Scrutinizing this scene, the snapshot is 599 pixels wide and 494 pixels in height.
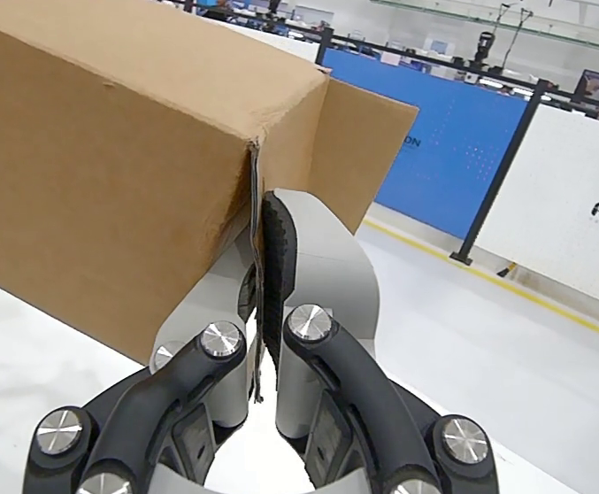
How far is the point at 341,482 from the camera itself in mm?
67

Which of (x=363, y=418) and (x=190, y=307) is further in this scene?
(x=190, y=307)

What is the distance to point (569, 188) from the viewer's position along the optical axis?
7.841 ft

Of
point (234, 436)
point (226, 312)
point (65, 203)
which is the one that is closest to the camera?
point (226, 312)

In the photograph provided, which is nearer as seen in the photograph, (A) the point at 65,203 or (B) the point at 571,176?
(A) the point at 65,203

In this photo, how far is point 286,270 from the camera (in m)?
0.096

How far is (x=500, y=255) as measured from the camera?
8.730 feet

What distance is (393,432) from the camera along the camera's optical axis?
0.234ft

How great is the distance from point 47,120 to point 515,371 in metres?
1.988

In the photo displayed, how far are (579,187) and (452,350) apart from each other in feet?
4.216

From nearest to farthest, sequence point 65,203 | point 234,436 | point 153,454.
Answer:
point 153,454, point 65,203, point 234,436

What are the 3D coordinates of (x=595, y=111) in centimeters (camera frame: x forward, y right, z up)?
(240.7, 163.7, 75.7)

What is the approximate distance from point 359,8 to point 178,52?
19.388 ft

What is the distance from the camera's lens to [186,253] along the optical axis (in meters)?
0.114

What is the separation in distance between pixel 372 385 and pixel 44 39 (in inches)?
4.19

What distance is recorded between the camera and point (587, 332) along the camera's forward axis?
7.576ft

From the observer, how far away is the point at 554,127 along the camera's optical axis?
2.339m

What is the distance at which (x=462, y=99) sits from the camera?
8.242 feet

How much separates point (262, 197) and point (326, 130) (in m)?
0.068

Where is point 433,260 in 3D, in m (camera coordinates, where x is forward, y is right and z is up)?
(2.605, 0.749, -0.083)

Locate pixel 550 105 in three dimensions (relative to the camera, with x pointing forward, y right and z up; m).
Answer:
(2.356, 1.354, 0.769)

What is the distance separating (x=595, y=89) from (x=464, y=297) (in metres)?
3.729

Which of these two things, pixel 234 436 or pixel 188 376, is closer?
pixel 188 376
